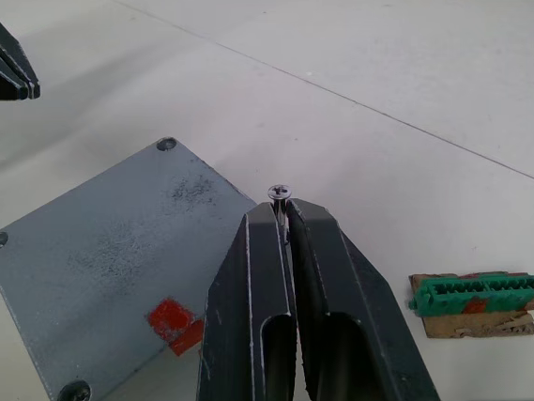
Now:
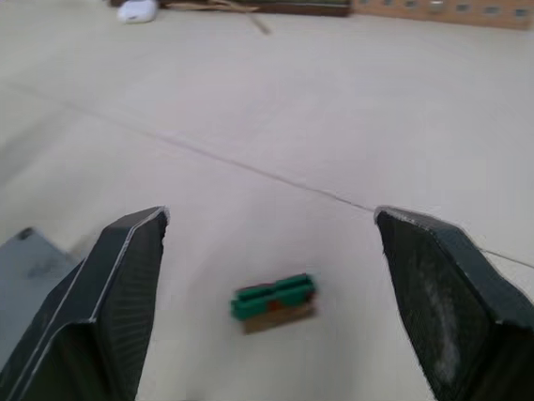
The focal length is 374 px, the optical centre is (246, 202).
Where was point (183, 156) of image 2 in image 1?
[310, 108]
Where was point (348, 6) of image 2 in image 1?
out of view
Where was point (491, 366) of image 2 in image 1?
on the gripper
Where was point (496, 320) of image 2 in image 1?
on the gripper
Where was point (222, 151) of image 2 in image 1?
[360, 111]
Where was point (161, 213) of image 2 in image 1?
on the gripper
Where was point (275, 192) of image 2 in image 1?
[433, 170]
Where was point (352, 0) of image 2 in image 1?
out of view
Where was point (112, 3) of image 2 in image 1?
out of view
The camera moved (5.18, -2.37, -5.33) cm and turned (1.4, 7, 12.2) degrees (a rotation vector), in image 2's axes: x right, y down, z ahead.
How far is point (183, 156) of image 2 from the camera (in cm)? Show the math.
Same point in image 1: (310, 108)
Lens distortion: small
With the camera's turn undone = (310, 108) rotated by (-1.4, -7, -12.2) degrees = (244, 112)
Parallax in x = 244 - 183 = 61 px
Pixels from centre = 244 - 246 = -2 px
Depth = (focal length × move right - pixels from centre × move ahead) / parallax = (374 × 5.18 - (-2) × (-5.33)) / 61 = (1937.32 - 10.66) / 61 = 1926.66 / 61 = 31.6 cm
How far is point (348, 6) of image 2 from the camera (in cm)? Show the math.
Same point in image 1: out of view, so can't triangulate
Depth ≈ 47.2 cm
